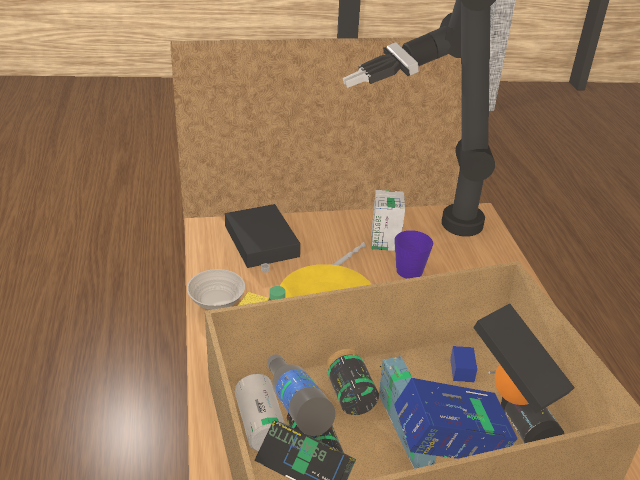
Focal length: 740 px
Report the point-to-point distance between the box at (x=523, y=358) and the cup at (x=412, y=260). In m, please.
0.44 metres
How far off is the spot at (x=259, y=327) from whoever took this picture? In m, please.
1.30 metres
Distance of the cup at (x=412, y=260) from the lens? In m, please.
1.58 metres
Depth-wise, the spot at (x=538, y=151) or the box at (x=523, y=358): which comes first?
the box at (x=523, y=358)
